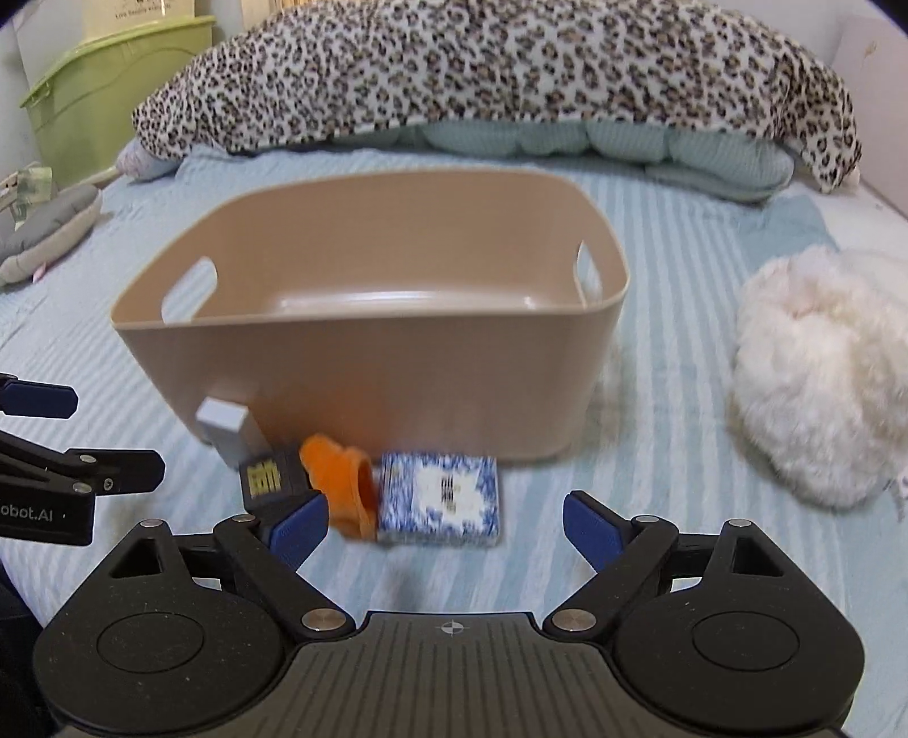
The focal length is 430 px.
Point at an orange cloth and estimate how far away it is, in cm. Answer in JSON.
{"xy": [343, 487], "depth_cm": 19.0}
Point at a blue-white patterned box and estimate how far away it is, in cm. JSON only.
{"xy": [439, 495], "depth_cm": 22.1}
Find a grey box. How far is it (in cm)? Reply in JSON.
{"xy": [225, 425], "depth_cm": 20.5}
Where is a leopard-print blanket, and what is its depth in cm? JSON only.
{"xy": [483, 74], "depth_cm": 53.1}
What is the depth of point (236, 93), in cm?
63.6
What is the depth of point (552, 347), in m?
0.175
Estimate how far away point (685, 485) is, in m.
0.234
